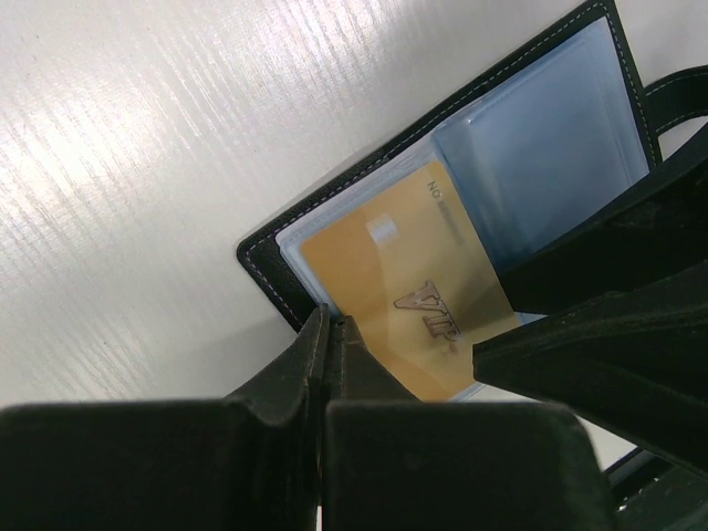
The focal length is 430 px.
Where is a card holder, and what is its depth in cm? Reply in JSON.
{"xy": [444, 132], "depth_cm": 14.5}
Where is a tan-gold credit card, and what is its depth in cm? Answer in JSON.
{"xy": [404, 266], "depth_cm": 14.9}
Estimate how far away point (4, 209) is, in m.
0.117
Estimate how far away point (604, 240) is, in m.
0.134
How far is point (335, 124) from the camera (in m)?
0.137
